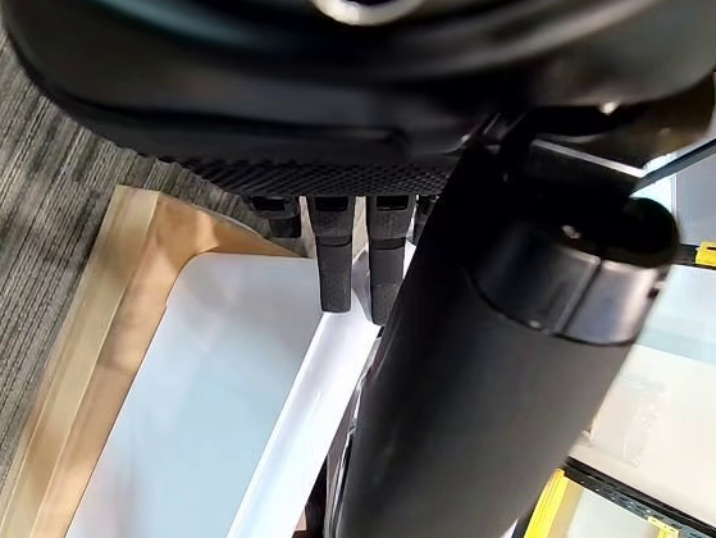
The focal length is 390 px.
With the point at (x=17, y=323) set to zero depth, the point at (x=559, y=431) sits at -0.405 meters.
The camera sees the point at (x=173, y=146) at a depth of 0.060 meters.
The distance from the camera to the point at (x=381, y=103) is 0.050 meters.
